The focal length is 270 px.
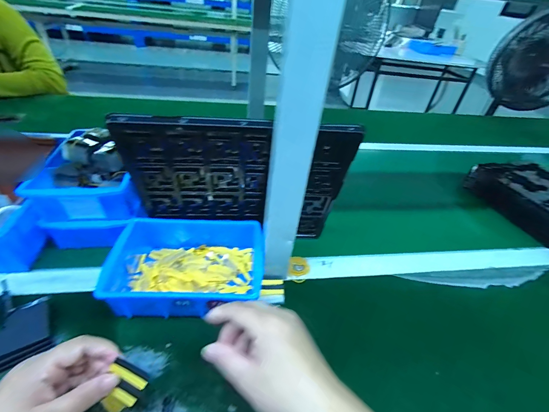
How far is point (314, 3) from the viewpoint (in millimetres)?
208

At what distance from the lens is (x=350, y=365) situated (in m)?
0.334

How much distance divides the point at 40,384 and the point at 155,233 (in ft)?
0.807

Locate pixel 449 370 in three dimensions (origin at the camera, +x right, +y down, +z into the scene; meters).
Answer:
(0.226, 0.212, 0.351)

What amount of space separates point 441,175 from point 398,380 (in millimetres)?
638

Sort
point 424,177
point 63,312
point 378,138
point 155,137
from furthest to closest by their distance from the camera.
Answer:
point 378,138 > point 424,177 > point 63,312 > point 155,137

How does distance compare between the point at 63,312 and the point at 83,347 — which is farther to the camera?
the point at 63,312

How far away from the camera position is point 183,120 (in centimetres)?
30.0

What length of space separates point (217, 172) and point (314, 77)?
0.182 meters

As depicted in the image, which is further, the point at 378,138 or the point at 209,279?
the point at 378,138

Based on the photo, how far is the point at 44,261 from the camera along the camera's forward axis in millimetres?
428

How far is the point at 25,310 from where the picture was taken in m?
0.342

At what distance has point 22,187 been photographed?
365 mm

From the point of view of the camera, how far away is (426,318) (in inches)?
15.84

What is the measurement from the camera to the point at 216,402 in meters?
0.302

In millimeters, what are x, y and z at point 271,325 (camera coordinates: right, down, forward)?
(-3, 96, 218)

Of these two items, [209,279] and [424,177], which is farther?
[424,177]

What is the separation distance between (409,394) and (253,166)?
0.339 m

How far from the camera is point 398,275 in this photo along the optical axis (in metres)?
0.462

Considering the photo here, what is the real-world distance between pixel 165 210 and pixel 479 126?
140.4cm

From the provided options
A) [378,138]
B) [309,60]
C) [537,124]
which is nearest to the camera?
[309,60]

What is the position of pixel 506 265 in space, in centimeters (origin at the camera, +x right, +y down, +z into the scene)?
(42.9, 11.1, 50.5)

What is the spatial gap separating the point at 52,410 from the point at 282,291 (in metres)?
0.267
